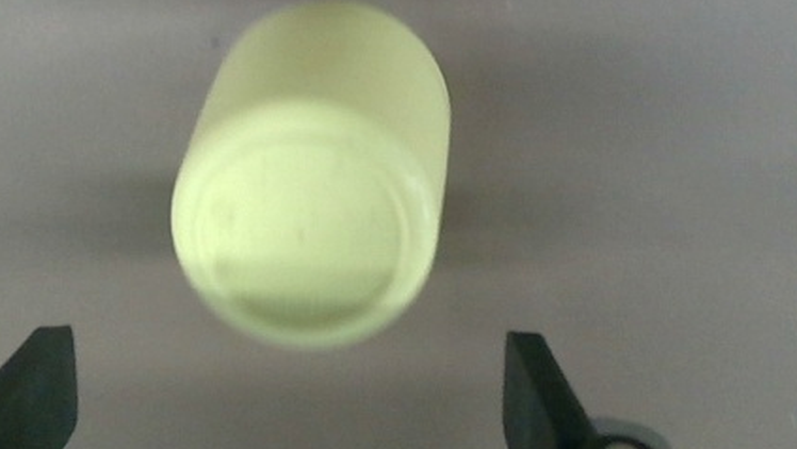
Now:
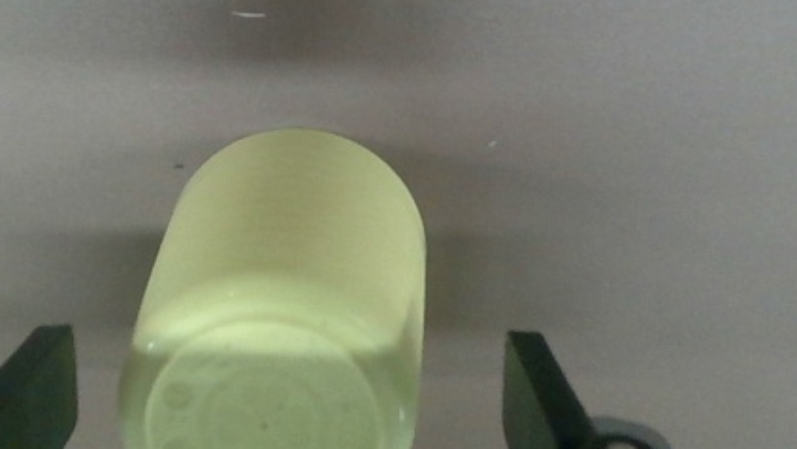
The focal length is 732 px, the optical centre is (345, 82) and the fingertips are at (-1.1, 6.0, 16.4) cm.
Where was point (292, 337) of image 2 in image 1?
[323, 155]
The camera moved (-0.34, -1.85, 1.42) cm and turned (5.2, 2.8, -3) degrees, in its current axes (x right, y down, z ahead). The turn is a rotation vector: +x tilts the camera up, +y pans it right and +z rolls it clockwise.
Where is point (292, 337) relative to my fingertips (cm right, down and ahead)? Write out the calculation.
Match in image 1: (323, 155)
Lens distortion: small
Corrected for the turn = (323, 155) rotated by (-5.2, -2.8, 3) degrees = (281, 221)
Disparity in y = 221 - 337 = -116 px
Pixels from centre = 221 - 82 = 139 px
Depth = (focal length * move down - pixels from centre * move ahead) / disparity = (732 * (-1.85) - 139 * 1.42) / (-116) = (-1354.2 - 197.38) / (-116) = -1551.58 / (-116) = 13.4 cm
Right of the camera = (x - centre x) * depth / focal length = (292 - 345) * 13.4 / 732 = -1.0 cm
Down from the camera = (y - centre y) * depth / focal length = (337 - 82) * 13.4 / 732 = 4.7 cm
Offset = (right, down, depth) - fingertips = (-1.0, 4.7, 13.4) - (-1.1, 6.0, 16.4) = (0.1, -1.3, -3.0) cm
Between the fingers? maybe
